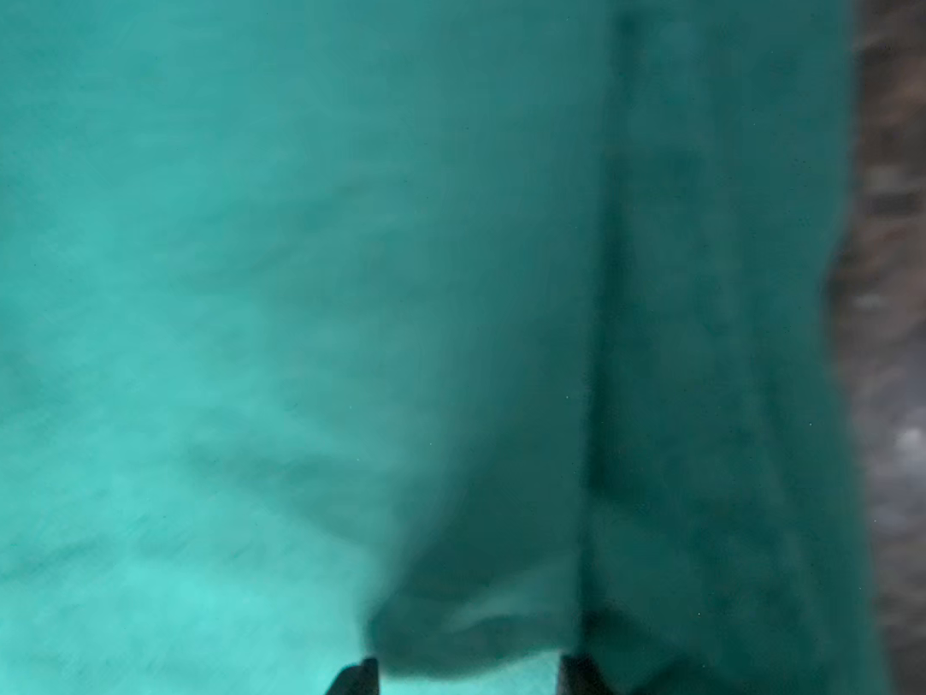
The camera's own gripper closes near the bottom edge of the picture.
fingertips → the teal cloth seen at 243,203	8 cm.
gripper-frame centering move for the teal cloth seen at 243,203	Left: 3 cm / up: 7 cm.
